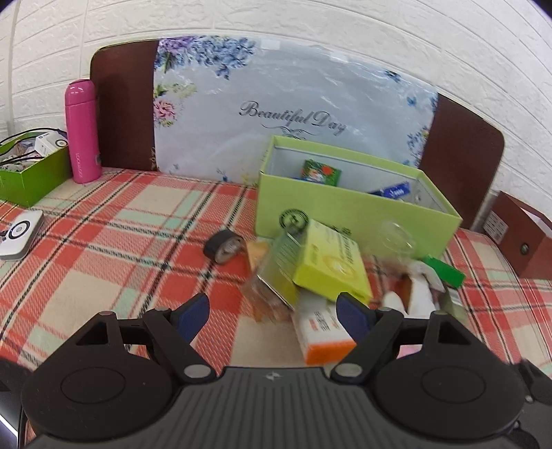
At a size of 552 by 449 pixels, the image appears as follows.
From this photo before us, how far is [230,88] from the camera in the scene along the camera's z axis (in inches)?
14.06

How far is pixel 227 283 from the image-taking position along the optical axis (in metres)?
0.26

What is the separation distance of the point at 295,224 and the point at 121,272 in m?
0.21

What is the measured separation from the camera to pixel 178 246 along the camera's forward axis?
29.4 cm

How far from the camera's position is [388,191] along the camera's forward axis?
1.020ft

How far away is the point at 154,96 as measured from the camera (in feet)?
1.19

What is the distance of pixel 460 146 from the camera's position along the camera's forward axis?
0.37 m

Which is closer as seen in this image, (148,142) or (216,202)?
(216,202)

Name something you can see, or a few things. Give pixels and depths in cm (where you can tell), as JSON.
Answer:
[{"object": "pink bottle", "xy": [83, 131], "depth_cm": 34.3}, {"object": "orange-and-white carton", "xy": [324, 335], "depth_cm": 17.7}, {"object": "brown box", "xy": [524, 238]}, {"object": "light green open box", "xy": [345, 211], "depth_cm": 29.4}, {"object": "yellow-green carton", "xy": [331, 263], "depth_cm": 21.8}, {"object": "floral board", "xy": [276, 104], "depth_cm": 37.1}]

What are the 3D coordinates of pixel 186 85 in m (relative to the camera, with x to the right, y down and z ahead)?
(-0.141, -0.243, 0.353)

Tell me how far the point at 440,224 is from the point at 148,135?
49.8cm

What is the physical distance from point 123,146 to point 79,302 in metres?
0.34

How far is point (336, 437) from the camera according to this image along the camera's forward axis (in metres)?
0.04

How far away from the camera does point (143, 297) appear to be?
0.23 meters

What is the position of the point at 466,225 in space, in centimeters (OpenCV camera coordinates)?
(44.4, -2.1, 46.2)

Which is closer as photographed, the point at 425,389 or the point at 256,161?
the point at 425,389

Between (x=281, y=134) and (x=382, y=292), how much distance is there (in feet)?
0.94

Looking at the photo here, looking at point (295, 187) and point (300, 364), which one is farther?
point (295, 187)
